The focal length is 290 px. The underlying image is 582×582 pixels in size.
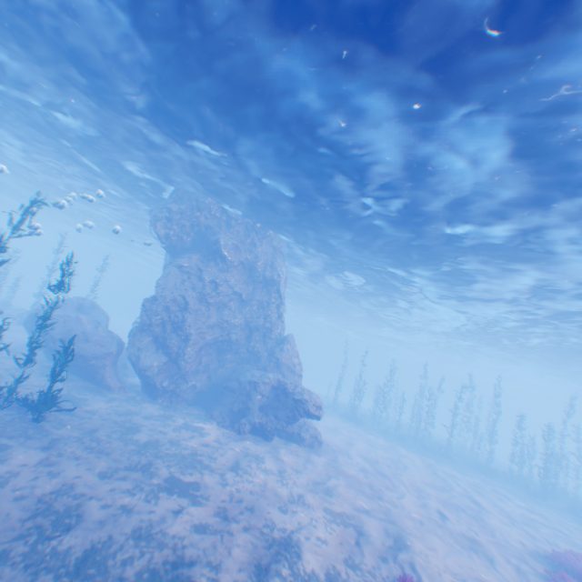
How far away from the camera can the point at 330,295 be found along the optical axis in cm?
3572

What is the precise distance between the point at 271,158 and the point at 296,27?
5857mm

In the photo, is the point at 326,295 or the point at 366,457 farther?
the point at 326,295

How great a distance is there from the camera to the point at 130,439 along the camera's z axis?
34.7 ft

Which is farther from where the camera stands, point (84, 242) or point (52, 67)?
point (84, 242)

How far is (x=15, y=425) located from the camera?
912 cm

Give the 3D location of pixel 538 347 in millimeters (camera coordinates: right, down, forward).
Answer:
(25068, 5750, 29438)

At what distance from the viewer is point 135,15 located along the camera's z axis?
344 inches

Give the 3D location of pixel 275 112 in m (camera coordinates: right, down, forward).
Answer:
(-0.55, -6.55, 10.66)

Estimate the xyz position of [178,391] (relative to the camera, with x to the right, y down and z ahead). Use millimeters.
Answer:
(-6404, 5730, 16594)

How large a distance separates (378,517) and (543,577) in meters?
5.89

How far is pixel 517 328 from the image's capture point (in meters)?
25.7

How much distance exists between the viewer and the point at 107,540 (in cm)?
610

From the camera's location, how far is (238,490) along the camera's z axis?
9438 mm

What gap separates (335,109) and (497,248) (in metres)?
10.9

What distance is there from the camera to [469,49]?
274 inches

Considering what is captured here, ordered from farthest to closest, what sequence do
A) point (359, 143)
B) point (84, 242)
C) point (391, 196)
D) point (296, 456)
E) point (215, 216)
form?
point (84, 242), point (215, 216), point (296, 456), point (391, 196), point (359, 143)

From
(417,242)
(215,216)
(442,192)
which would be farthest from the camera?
(215,216)

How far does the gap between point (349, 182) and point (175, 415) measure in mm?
14061

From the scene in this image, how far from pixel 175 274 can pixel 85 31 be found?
1097cm

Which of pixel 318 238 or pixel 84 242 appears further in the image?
pixel 84 242

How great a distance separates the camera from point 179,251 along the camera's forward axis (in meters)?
19.5

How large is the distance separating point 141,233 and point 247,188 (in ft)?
80.5
